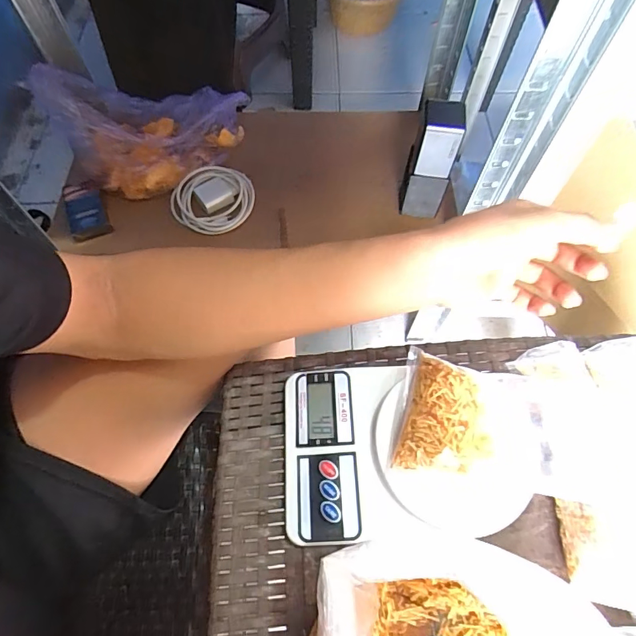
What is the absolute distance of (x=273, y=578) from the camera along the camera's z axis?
1.011 feet

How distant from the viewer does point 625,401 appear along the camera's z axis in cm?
35.7

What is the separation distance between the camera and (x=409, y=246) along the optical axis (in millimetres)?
271

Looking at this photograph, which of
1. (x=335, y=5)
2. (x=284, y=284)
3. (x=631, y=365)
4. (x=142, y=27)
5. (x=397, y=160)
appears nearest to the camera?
(x=284, y=284)

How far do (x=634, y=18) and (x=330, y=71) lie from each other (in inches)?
58.50

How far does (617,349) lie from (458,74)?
49.2 centimetres

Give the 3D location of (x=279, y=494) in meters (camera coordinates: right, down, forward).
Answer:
(-0.030, 0.135, 0.332)

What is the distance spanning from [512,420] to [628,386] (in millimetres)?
124

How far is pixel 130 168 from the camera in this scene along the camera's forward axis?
60.9 cm

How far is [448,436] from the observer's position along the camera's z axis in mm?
284

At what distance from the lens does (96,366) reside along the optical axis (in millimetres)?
347

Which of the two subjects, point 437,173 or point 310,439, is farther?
point 437,173

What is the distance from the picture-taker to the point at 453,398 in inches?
11.71

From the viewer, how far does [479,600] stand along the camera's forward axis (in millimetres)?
288

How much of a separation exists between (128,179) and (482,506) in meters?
0.587

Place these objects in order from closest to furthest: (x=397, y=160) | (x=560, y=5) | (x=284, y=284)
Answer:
(x=284, y=284), (x=560, y=5), (x=397, y=160)

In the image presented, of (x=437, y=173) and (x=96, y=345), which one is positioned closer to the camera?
(x=96, y=345)

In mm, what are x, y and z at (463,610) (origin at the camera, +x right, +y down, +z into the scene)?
(98, 196, 289)

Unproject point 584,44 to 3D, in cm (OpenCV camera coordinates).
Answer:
(21.6, -22.2, 34.9)

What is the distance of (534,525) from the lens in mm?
321

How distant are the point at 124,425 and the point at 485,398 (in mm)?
295

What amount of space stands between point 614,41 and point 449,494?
34.9 cm

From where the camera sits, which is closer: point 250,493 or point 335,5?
point 250,493
